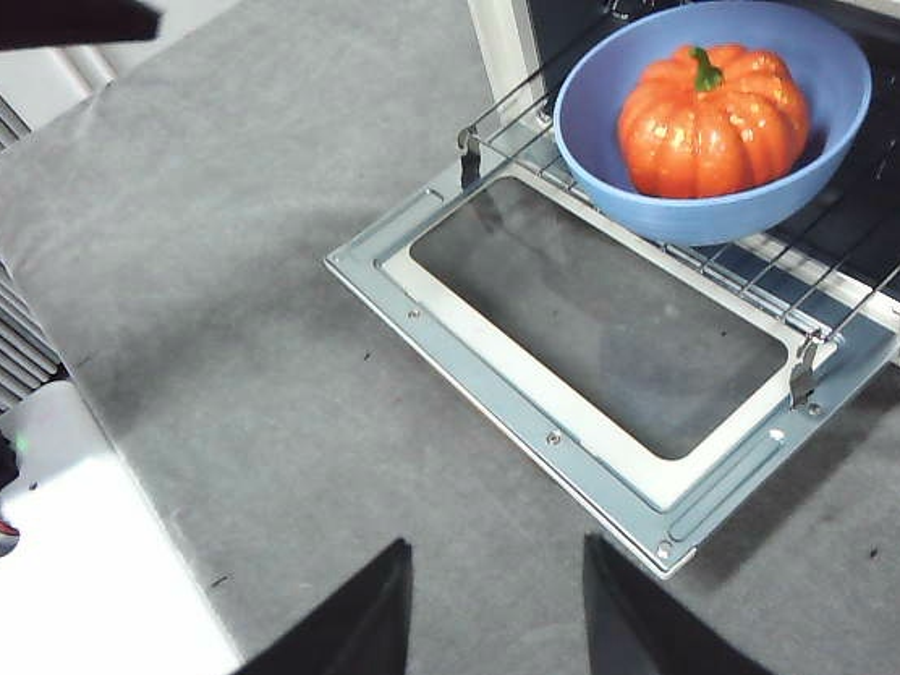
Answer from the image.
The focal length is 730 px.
If the gripper were to line up with the pumpkin @ column 713, row 122, would it shift left or right?
I'm going with right.
Side of the bowl @ column 827, row 63 with respect to the end effector: left or right?
Pretty sure it's right.
Is the bowl @ column 827, row 63 beyond where the jaws end up after a 30 centimetres advance along their pointing direction? Reply YES or NO.
NO
up or down in the picture so the gripper points at the bowl @ column 827, row 63
The gripper should go up.
What advance is still needed to bring the fingertips level with the pumpkin @ column 713, row 122?
About 22.4 centimetres along the axis.
